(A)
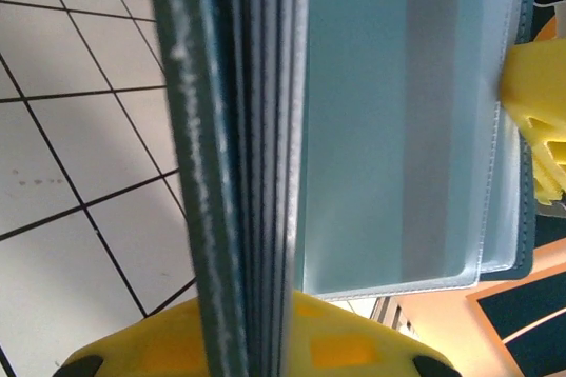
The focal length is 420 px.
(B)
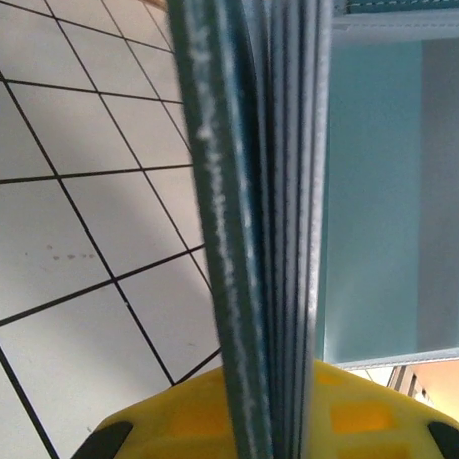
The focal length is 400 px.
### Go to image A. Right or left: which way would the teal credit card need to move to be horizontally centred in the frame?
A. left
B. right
A

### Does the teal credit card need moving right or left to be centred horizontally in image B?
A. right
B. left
B

